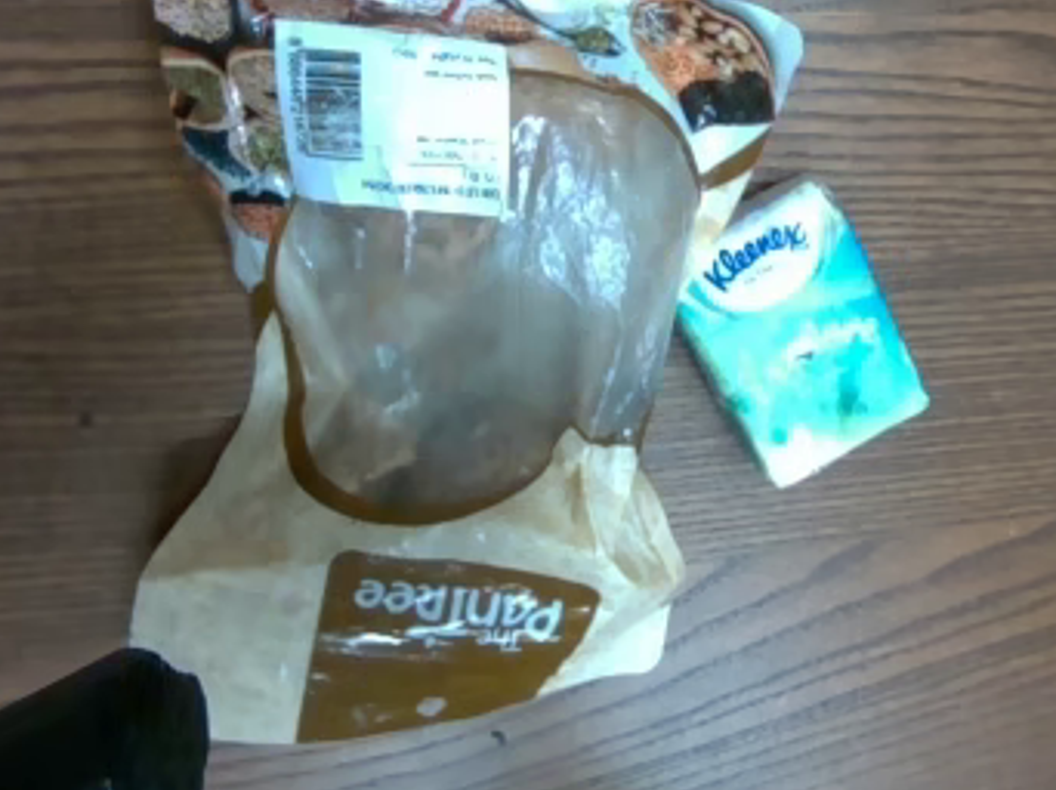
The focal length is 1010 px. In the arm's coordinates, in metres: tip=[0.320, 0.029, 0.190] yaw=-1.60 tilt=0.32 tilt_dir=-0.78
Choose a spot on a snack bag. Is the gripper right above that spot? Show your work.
Snack bag: at (473, 137)
Spot straight below the gripper: (522, 354)
Error right in the picture ≈ -0.011 m
Error up in the picture ≈ 0.053 m
Picture right, in the arm's axes = (cos(yaw), sin(yaw)) = (cos(-1.60), sin(-1.60)) = (-0.029, -1.000)
Picture up, in the arm's axes = (-sin(yaw), cos(yaw)) = (1.000, -0.029)
Move = error right × picture right + error up × picture up = -0.011 × (-0.029, -1.000) + 0.053 × (1.000, -0.029) = (0.053, 0.009) m
Target = tip + move = (0.320, 0.029) + (0.053, 0.009) = (0.373, 0.038) m
Length of the move = √(0.053² + 0.009²) = 0.054 m
Lined up (within 0.02 m)? 0.054 ≥ 0.02, so no
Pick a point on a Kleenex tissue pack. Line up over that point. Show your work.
Kleenex tissue pack: at (782, 313)
Spot straight below the gripper: (522, 354)
Error right in the picture ≈ 0.072 m
Error up in the picture ≈ 0.006 m
Picture right, in the arm's axes = (cos(yaw), sin(yaw)) = (cos(-1.60), sin(-1.60)) = (-0.029, -1.000)
Picture up, in the arm's axes = (-sin(yaw), cos(yaw)) = (1.000, -0.029)
Move = error right × picture right + error up × picture up = 0.072 × (-0.029, -1.000) + 0.006 × (1.000, -0.029) = (0.004, -0.072) m
Target = tip + move = (0.320, 0.029) + (0.004, -0.072) = (0.324, -0.043) m
Length of the move = √(0.004² + (-0.072)²) = 0.072 m
Already lined up (within 0.02 m)? 0.072 ≥ 0.02, so no
